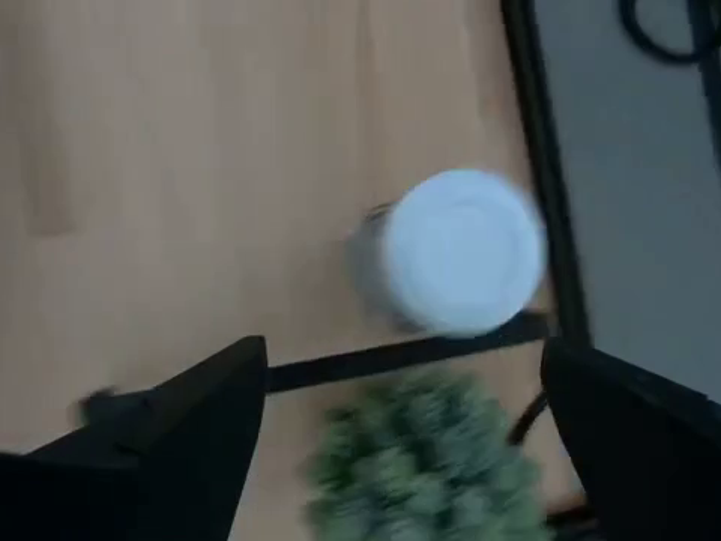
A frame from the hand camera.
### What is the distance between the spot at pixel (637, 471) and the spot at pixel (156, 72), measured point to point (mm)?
roughly 393 millimeters

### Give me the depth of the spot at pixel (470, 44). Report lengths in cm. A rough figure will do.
roughly 40 centimeters

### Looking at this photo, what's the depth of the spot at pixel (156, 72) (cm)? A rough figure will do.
roughly 36 centimeters

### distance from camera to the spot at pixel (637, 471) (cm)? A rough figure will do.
roughly 8 centimeters

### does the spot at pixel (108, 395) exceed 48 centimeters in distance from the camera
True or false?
false

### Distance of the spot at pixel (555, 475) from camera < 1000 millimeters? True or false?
true

